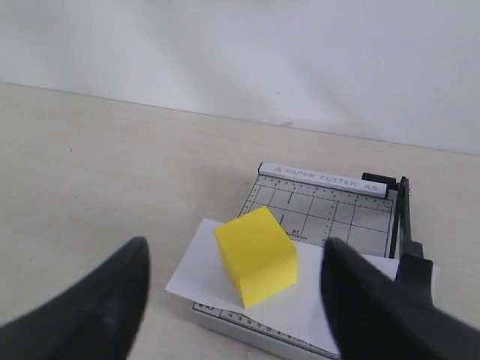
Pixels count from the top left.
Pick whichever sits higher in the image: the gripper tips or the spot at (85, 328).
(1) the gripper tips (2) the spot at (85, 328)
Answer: 1
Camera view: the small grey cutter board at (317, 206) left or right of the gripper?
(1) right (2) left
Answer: 1
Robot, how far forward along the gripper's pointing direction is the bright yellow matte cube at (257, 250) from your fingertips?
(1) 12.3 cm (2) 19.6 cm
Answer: 2
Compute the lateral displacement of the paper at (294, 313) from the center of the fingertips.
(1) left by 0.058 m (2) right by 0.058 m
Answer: 2
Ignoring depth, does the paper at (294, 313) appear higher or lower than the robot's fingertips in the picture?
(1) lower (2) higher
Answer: 1
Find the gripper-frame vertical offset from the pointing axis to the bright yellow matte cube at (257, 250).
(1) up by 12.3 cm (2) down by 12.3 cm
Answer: 2
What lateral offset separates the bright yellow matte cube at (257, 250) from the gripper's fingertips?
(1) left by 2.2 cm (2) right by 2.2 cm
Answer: 2
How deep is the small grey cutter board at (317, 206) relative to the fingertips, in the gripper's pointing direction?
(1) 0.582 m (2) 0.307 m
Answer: 2
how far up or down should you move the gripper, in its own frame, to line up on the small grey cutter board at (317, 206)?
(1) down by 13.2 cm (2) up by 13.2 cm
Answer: 1
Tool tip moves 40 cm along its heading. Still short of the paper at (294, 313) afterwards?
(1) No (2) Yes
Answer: 1
